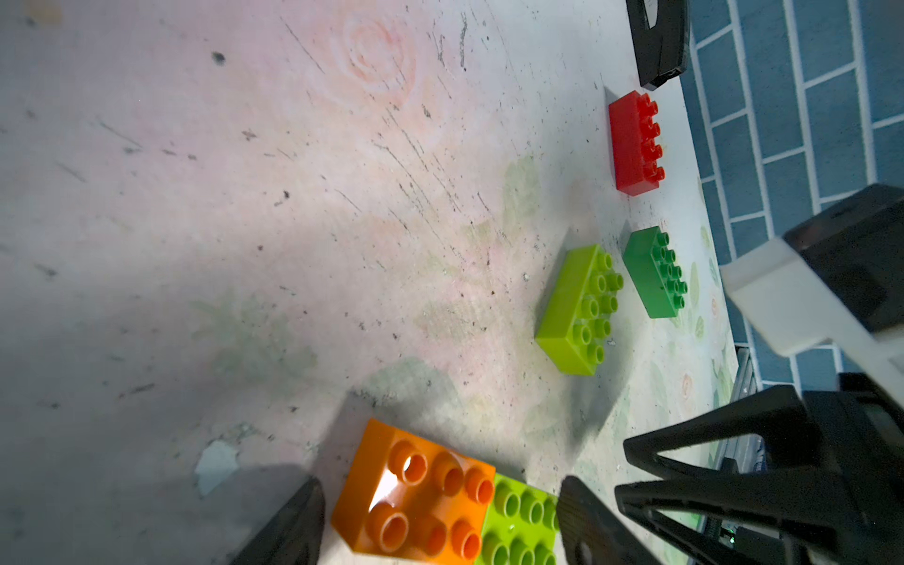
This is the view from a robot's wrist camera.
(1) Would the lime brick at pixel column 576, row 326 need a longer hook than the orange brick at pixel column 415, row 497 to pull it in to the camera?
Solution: yes
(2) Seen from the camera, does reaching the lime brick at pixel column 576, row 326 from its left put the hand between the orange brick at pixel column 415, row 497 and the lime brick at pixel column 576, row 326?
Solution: yes
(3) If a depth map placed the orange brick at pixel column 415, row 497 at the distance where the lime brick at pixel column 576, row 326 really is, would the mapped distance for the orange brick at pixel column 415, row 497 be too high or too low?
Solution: too high
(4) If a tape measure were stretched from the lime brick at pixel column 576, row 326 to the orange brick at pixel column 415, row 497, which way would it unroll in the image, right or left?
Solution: left
